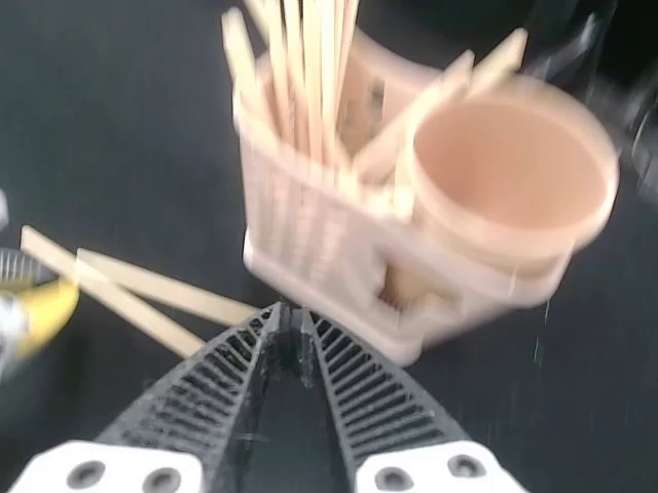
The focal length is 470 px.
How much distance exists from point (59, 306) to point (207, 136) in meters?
0.159

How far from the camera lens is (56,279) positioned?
0.289 meters

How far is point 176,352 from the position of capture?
292 millimetres

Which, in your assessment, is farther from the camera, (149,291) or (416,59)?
(416,59)

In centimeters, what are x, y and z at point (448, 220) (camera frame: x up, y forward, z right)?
(0.8, 18.7, 5.0)

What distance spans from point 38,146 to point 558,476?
1.359 feet

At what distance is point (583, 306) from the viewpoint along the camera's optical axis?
1.130ft

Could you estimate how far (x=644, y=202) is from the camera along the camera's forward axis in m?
0.391

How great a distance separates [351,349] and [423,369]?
221 millimetres

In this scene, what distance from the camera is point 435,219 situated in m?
0.190

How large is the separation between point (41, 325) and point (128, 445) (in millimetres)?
201

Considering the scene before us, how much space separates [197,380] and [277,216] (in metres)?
0.164

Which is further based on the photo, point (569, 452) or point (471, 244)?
point (569, 452)

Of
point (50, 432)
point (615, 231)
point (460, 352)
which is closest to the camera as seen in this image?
point (50, 432)

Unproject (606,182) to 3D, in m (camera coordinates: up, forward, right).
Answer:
(0.023, 0.189, 0.114)

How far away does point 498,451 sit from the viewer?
29.7 centimetres

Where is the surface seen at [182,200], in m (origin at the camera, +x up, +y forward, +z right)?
(0.028, 0.332, -0.100)

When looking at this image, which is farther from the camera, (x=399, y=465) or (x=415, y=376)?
(x=415, y=376)

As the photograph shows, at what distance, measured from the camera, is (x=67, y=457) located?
0.073 metres

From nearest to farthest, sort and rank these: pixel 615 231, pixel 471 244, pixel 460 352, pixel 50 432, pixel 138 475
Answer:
pixel 138 475
pixel 471 244
pixel 50 432
pixel 460 352
pixel 615 231

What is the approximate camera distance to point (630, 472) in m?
0.303

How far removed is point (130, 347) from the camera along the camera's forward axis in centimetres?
29.0

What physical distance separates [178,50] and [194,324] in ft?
0.742
